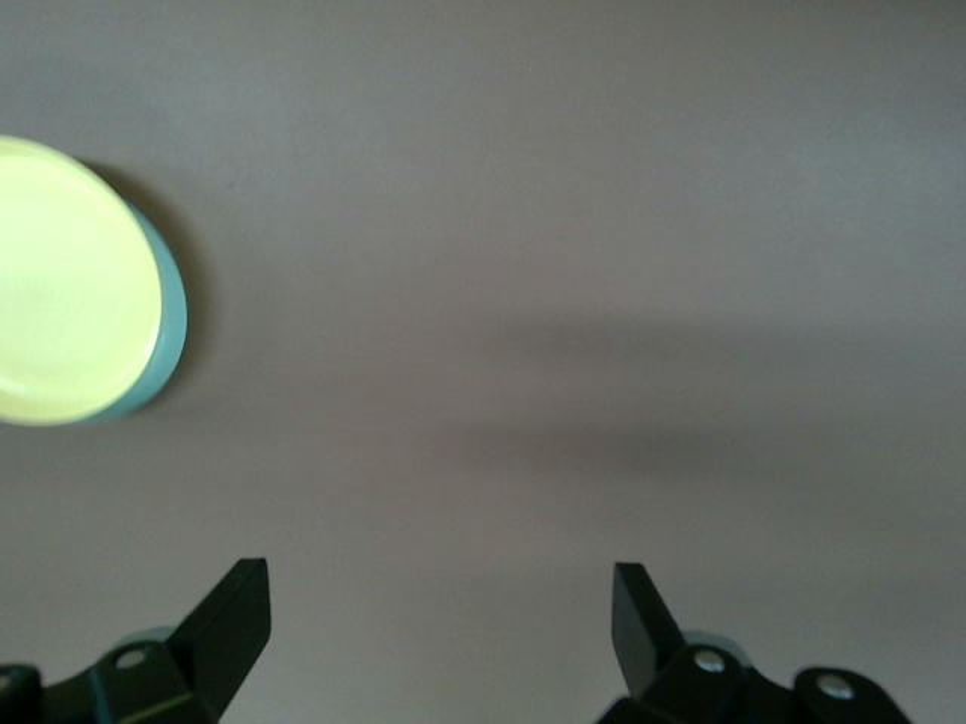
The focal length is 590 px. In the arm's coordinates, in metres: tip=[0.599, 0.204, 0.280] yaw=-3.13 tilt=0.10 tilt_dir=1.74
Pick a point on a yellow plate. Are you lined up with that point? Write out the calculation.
Yellow plate: at (62, 278)
Spot straight below the gripper: (463, 363)
Offset right in the image ≈ -0.275 m
Offset up in the image ≈ 0.069 m
Image right, in the arm's axes = (cos(yaw), sin(yaw)) = (cos(-3.13), sin(-3.13)) = (-1.000, -0.012)
Image up, in the arm's axes = (-sin(yaw), cos(yaw)) = (0.012, -1.000)
Move = offset right · image right + offset up · image up = -0.275 · (-1.000, -0.012) + 0.069 · (0.012, -1.000) = (0.276, -0.066) m
Goal = tip + move = (0.599, 0.204) + (0.276, -0.066) = (0.875, 0.138) m
Distance to move = √(0.276² + (-0.066)²) = 0.284 m
Lined up (within 0.02 m)? 0.284 ≥ 0.02, so no
